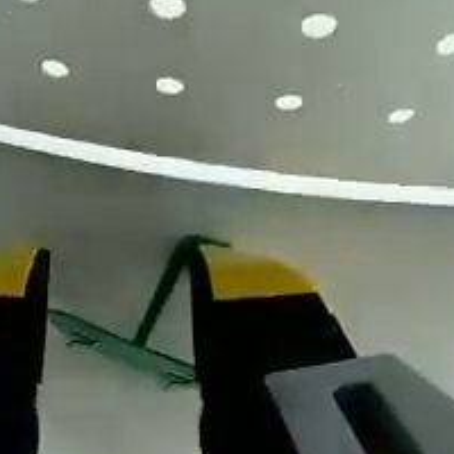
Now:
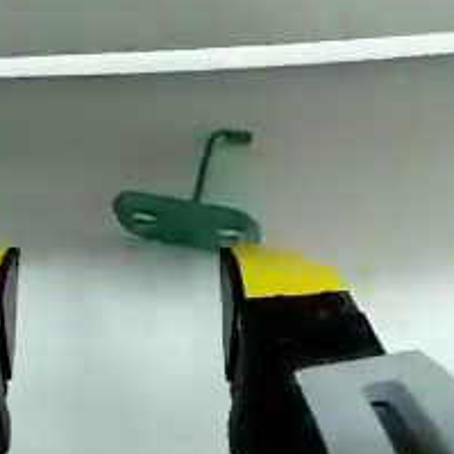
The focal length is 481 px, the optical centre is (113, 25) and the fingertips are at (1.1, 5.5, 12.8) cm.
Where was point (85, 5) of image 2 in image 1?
[60, 85]
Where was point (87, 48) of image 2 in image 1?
[50, 129]
